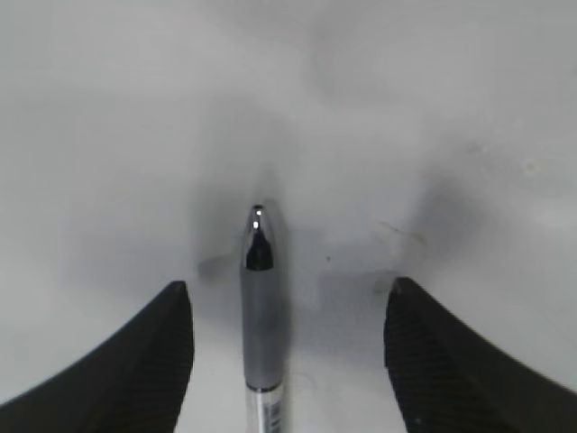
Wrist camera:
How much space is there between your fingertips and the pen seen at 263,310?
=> Around 0.9 cm
